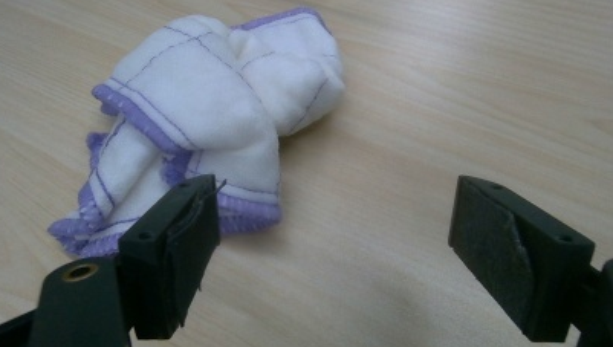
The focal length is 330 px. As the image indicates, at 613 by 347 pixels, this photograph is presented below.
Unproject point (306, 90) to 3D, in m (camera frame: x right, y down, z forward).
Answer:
(0.000, -0.037, 0.151)

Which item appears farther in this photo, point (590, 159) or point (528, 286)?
point (590, 159)

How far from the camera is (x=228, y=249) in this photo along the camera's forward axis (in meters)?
0.141

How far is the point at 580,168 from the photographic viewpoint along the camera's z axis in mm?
155

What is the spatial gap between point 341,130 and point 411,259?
7.2 centimetres

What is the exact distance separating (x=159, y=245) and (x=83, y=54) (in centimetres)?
20.9

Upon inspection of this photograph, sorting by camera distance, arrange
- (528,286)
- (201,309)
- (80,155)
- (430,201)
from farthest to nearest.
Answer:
(80,155)
(430,201)
(201,309)
(528,286)

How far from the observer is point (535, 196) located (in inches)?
5.83

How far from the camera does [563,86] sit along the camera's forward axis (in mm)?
182

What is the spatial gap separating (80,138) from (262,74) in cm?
10.6

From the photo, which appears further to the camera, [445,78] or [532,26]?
[532,26]

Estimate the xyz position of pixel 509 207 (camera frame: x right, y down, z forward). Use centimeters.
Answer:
(4.7, 0.8, 7.6)

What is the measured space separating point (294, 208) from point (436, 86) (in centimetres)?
10.7

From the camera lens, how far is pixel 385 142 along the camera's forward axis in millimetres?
167

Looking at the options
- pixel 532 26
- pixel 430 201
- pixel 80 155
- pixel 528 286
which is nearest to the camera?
pixel 528 286

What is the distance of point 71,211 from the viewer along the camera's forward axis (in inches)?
5.97

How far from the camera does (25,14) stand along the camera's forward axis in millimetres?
237

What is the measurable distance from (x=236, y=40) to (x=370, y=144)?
85 millimetres

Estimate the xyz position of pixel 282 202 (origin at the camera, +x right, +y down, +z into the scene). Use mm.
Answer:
(-11, 13, 151)

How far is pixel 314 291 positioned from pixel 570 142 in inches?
5.67

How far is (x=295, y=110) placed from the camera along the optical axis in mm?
152

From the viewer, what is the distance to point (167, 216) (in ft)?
0.233
